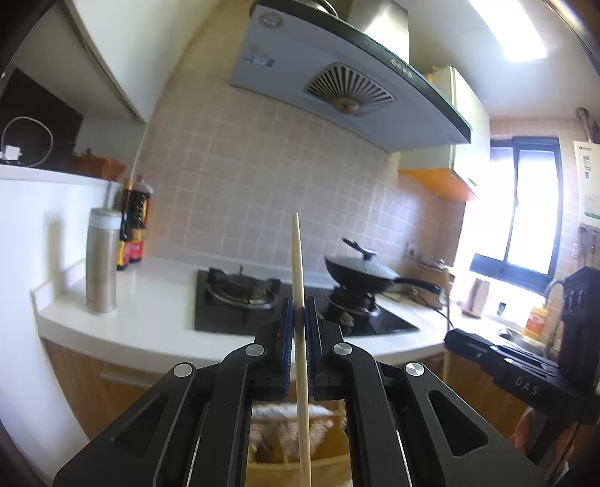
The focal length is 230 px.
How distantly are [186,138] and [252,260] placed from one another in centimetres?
58.0

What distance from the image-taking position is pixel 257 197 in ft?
3.000

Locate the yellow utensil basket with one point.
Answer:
(285, 468)

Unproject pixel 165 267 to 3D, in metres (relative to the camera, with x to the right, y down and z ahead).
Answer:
(-0.465, 0.067, 0.699)

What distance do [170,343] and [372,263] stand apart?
0.697m

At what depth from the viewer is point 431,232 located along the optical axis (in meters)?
1.381

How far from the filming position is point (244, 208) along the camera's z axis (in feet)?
2.957

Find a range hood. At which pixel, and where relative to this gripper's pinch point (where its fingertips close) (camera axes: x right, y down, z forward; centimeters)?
[337,82], offset (13.6, -63.4, 53.8)

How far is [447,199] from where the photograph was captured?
4.434ft

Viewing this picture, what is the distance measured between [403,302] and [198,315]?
0.970 meters

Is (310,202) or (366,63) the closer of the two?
(366,63)

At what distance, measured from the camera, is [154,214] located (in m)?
0.761

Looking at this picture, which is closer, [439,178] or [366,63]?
[366,63]

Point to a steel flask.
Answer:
(101, 258)

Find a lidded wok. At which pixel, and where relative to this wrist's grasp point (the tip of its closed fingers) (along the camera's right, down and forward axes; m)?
(360, 269), offset (0.198, 0.035, 0.606)

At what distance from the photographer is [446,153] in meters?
0.869

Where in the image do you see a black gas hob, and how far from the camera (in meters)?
[240,295], 0.620 meters

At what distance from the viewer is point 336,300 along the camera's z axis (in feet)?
2.676

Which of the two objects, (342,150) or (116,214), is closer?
(116,214)

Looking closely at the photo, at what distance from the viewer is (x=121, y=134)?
1.993 feet

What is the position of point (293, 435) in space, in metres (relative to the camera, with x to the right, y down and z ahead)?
(-0.009, 0.238, 0.221)

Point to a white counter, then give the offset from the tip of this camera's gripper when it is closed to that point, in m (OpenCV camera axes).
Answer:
[157, 307], offset (-0.322, 0.099, 0.306)

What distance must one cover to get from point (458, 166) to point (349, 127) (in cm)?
57.5
